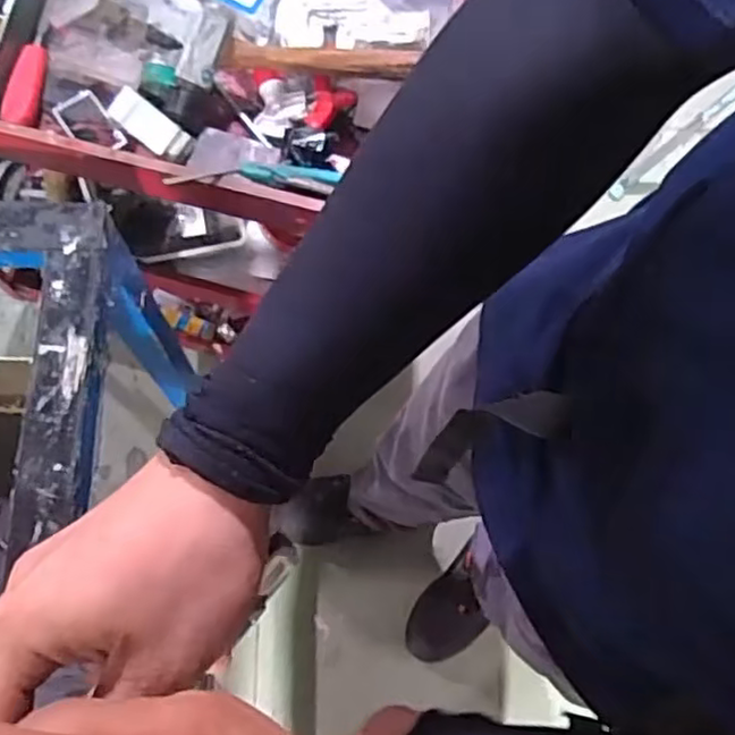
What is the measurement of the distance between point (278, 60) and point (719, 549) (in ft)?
2.185

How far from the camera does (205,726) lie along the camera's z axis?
18.1 centimetres

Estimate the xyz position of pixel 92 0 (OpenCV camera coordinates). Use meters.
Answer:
(-0.294, -0.392, 0.794)

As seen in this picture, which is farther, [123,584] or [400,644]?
[400,644]

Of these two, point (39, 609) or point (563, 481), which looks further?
point (563, 481)

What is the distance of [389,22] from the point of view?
2.589 ft

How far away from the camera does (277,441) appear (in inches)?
10.06

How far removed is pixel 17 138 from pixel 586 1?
0.655m

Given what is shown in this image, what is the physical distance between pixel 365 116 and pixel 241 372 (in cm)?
61.1

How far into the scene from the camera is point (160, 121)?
2.502 ft

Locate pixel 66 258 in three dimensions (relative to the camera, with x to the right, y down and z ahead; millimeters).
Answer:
(-236, -86, 583)

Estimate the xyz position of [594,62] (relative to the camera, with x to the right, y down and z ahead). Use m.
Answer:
(0.080, -0.108, 0.268)

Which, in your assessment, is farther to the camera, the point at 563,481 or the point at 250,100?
the point at 250,100

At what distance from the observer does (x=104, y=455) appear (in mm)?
1371

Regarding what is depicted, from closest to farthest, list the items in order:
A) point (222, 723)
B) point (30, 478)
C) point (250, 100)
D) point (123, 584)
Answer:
point (222, 723) → point (123, 584) → point (30, 478) → point (250, 100)

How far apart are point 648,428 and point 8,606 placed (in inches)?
9.30

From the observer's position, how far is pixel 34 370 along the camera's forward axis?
56.0 cm

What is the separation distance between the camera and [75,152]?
73.4cm

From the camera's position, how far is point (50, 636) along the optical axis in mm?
243

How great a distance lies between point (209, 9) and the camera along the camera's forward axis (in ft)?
2.452

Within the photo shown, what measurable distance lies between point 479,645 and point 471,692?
0.076 metres

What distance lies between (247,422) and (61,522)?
33.9 cm

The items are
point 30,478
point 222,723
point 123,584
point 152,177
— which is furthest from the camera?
point 152,177
